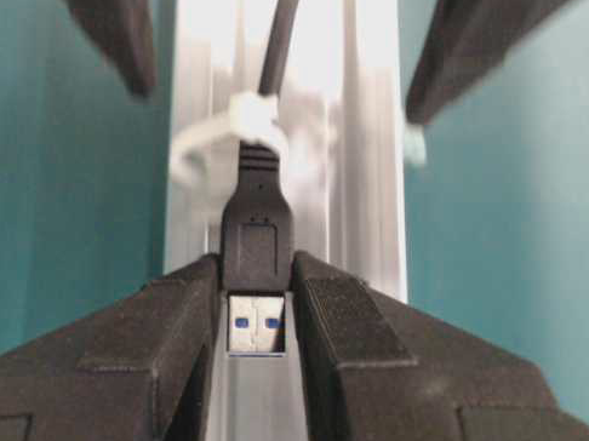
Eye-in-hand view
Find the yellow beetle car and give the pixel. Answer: This photo doesn't show any yellow beetle car.
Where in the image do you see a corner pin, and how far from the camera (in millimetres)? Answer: I don't see any corner pin in this image.
Depth of the USB plug from the viewer (millimetres)? Roughly is fine. Answer: 161 mm
